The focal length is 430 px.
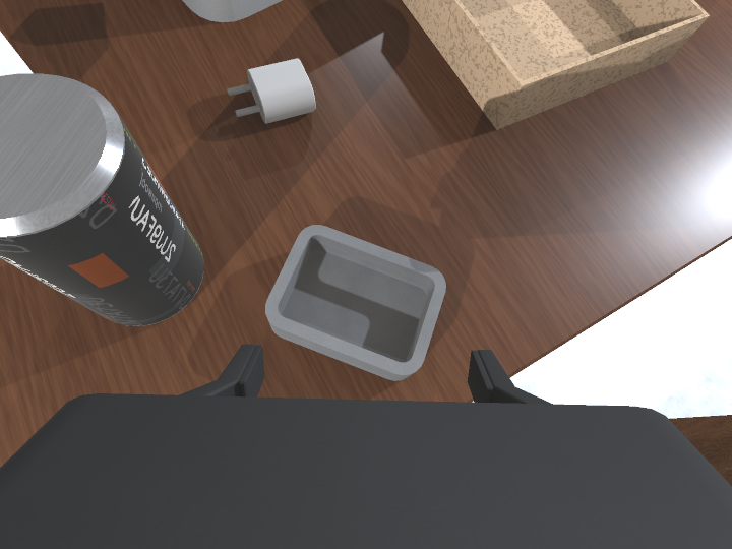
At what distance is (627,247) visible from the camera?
29.7cm

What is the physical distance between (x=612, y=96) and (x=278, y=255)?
11.64 inches

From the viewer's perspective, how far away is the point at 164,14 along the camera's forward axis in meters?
0.33

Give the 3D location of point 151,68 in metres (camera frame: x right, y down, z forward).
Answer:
(-0.154, -0.148, 0.309)

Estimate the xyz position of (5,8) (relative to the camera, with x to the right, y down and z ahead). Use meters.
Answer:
(-0.263, -0.194, 0.315)

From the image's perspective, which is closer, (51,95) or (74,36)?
(51,95)

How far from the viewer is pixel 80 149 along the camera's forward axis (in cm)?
14.4

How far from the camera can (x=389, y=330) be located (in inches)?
10.05

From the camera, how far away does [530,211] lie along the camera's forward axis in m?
0.30

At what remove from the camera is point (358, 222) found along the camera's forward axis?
0.28 meters

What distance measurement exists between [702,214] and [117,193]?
0.37 m

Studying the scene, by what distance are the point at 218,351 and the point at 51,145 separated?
0.13 meters

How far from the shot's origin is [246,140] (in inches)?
11.65

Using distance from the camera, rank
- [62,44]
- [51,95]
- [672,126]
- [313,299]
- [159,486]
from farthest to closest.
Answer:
1. [672,126]
2. [62,44]
3. [313,299]
4. [51,95]
5. [159,486]

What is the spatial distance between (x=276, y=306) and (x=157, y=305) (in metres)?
0.06

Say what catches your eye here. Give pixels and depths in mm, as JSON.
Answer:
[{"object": "tray", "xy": [356, 302], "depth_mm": 259}, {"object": "can", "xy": [88, 204], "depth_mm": 142}, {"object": "charger", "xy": [278, 92], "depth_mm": 284}]

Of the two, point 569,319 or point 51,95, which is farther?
point 569,319

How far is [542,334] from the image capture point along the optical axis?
267mm
